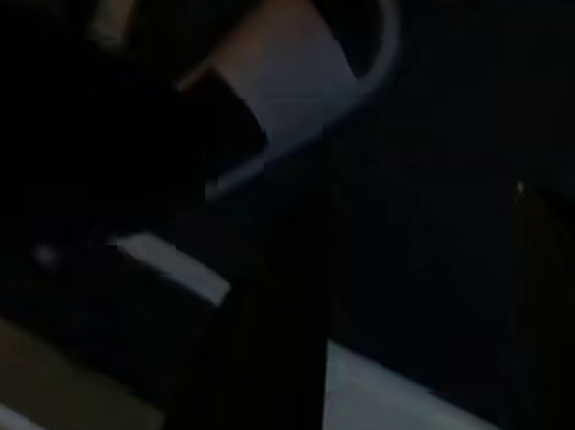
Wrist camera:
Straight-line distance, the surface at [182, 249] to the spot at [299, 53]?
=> Around 24.1 centimetres, point to point.
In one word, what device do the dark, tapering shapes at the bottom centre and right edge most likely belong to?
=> Gripper
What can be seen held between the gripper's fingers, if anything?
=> Nothing visible
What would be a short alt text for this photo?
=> Very dark view of pale slanted strips and a curved pale edge
